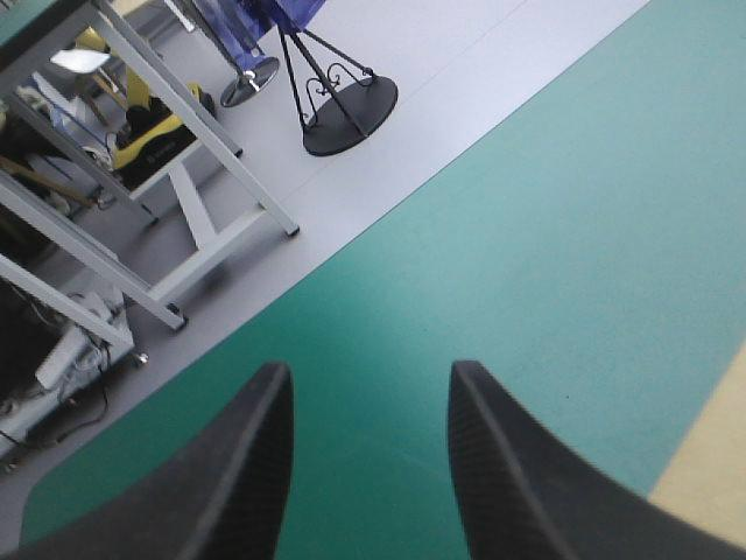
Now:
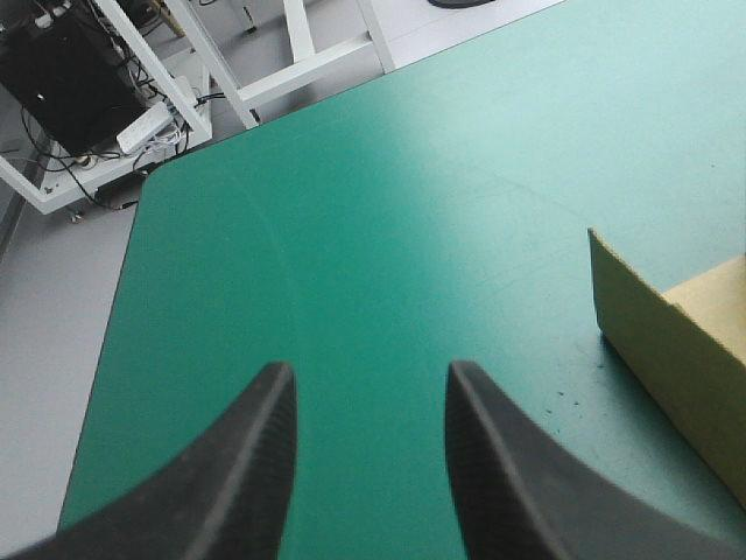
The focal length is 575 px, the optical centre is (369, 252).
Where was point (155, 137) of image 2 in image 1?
[75, 362]
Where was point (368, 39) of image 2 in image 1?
[262, 208]
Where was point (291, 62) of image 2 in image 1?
[195, 248]
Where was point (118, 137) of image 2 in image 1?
[36, 374]
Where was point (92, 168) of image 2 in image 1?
[17, 413]
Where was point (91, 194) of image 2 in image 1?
[21, 440]
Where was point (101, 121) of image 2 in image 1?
[16, 365]
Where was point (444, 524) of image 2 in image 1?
out of view
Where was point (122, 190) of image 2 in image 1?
[53, 426]
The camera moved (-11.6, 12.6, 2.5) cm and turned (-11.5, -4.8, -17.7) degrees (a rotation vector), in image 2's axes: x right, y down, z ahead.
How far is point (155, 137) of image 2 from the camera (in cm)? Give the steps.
Same point in image 1: (75, 362)
Lens distortion: small
Corrected for the turn = (75, 362) rotated by (11.5, 4.8, 17.7) degrees = (132, 162)
Disparity in y = 162 - 137 = 25 px
Pixels from centre = 162 - 252 = -90 px
Depth = (focal length · move down - pixels from centre · move ahead) / disparity = (575 · 12.6 - (-90) · 2.5) / 25 = (7245 - (-225)) / 25 = 7470 / 25 = 298.8 cm
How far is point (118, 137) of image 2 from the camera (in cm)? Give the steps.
Same point in image 1: (36, 374)
Lens distortion: small
Corrected for the turn = (36, 374) rotated by (11.5, 4.8, 17.7) degrees = (96, 162)
Disparity in y = 162 - 137 = 25 px
Pixels from centre = 162 - 252 = -90 px
Depth = (focal length · move down - pixels from centre · move ahead) / disparity = (575 · 12.6 - (-90) · 2.5) / 25 = (7245 - (-225)) / 25 = 7470 / 25 = 298.8 cm
